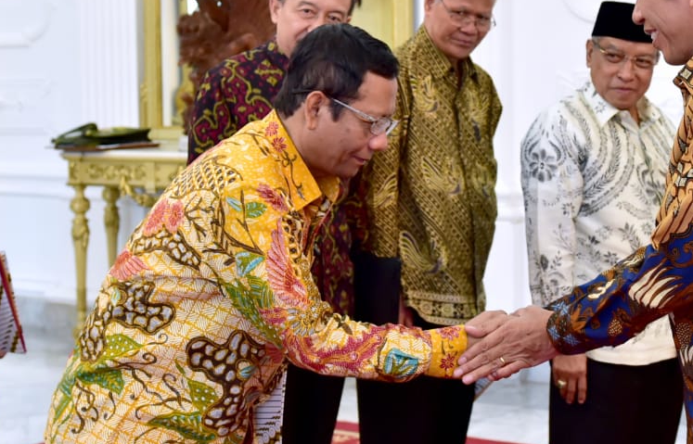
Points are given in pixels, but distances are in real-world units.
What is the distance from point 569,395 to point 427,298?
1.94 ft

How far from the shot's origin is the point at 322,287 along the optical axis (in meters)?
2.87

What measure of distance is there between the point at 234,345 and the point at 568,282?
1.09 meters

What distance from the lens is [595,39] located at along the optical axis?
9.32ft

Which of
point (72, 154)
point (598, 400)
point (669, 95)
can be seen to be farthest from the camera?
point (72, 154)

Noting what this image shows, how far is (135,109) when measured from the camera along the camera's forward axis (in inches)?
266

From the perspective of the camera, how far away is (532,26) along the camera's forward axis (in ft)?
18.3

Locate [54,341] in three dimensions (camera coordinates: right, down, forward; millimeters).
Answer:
(-1696, 695, 6980)

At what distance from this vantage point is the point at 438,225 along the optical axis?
3165 mm

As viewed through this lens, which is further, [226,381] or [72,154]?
[72,154]

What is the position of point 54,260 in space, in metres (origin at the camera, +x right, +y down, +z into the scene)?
(-1.73, 0.23, 7.12)

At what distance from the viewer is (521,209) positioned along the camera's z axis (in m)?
5.59

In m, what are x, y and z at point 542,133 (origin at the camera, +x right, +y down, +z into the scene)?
(0.47, -0.21, 2.82)

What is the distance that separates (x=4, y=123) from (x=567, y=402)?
528cm

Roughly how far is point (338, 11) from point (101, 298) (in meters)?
1.30

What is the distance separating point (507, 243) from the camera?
5.68m

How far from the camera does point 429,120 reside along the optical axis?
3.19 m

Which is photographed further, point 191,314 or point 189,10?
point 189,10

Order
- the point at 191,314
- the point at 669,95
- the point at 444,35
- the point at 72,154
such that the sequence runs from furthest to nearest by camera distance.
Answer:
1. the point at 72,154
2. the point at 669,95
3. the point at 444,35
4. the point at 191,314

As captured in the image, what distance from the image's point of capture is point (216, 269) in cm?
181

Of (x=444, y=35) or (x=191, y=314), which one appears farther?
(x=444, y=35)

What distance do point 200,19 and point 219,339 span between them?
4692 mm

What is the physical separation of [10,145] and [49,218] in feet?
1.73
